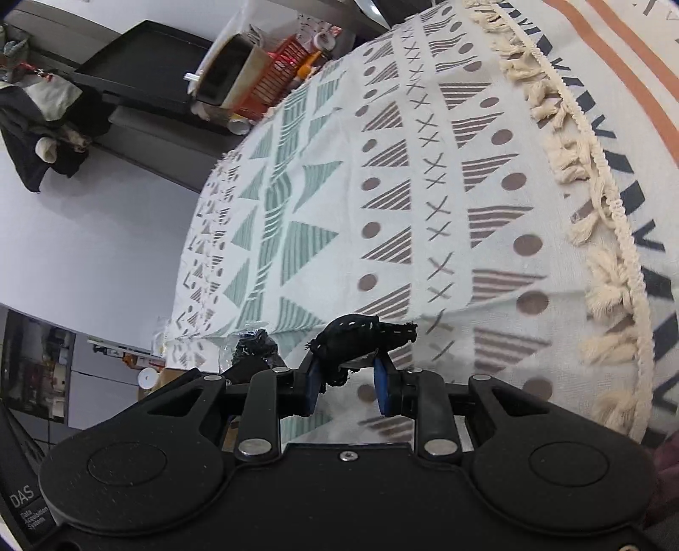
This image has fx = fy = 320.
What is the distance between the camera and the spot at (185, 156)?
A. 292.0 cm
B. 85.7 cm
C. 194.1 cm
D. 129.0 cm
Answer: D. 129.0 cm
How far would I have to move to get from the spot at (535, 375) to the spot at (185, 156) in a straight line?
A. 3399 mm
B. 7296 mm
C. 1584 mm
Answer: C. 1584 mm
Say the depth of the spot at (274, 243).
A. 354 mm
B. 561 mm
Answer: A. 354 mm
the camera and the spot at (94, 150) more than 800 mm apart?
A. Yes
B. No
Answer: A. Yes
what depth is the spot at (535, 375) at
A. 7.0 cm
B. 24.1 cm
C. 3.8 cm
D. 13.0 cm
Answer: D. 13.0 cm
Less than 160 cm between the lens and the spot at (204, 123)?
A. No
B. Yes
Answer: B. Yes
